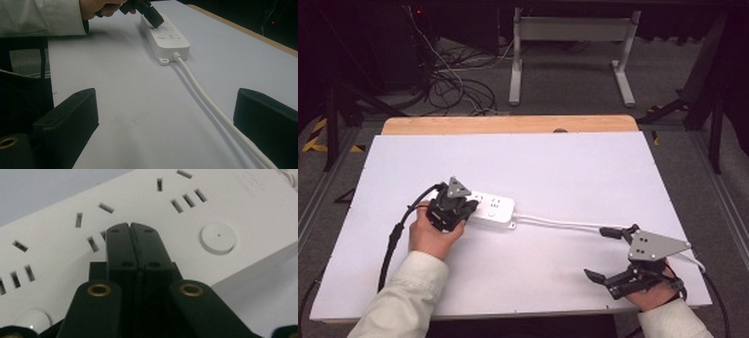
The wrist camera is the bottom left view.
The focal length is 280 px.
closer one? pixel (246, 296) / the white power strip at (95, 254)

The white power strip at (95, 254).

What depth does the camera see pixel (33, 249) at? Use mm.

116 mm.

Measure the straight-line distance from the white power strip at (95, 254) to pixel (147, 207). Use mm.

33 mm.

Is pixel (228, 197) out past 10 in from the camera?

No.

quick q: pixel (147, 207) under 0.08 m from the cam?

No.

